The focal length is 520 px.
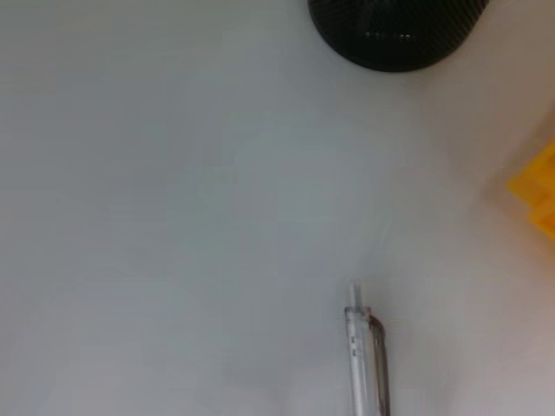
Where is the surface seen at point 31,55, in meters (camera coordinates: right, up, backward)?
(-0.116, 0.071, -0.244)

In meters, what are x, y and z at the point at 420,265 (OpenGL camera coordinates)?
(0.057, -0.024, -0.221)

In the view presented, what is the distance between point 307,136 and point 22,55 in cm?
13.7

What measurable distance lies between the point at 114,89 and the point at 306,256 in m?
0.12

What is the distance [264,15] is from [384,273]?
13.1 cm

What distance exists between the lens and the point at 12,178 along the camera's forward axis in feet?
0.76

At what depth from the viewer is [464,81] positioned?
0.24m

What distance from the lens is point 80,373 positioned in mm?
215

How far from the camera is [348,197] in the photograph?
22.8 cm

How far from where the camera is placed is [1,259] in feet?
0.74

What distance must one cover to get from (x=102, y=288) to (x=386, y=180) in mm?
129

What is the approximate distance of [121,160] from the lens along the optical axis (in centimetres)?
23.3

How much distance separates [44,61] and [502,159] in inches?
8.26

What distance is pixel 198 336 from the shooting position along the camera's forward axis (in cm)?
21.6

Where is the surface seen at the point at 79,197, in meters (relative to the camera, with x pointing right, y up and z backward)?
(-0.089, 0.005, -0.230)

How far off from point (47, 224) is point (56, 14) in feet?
0.33

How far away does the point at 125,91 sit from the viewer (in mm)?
240

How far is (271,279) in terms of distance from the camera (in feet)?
0.72
